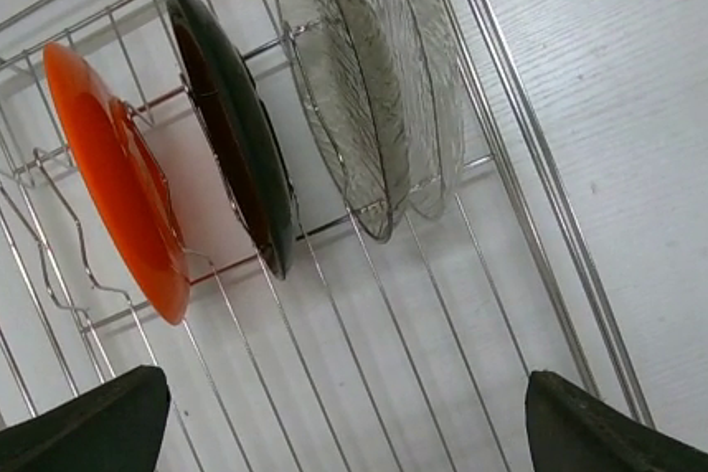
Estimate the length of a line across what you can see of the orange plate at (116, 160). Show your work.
Real size ≈ 13.3 cm
Opposite edges: (57, 45), (186, 304)
Apparent size = √((186 − 57)² + (304 − 45)²) = 289 px
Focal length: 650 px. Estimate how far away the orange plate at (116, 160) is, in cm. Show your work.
Distance = focal length × real size ÷ apparent size = 650 × 13.3 ÷ 289 = 29.9 cm
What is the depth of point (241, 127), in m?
0.264
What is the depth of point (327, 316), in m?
0.409
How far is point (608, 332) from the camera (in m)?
0.383
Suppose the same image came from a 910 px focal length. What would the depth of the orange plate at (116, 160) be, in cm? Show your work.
Distance = focal length × real size ÷ apparent size = 910 × 13.3 ÷ 289 = 41.9 cm
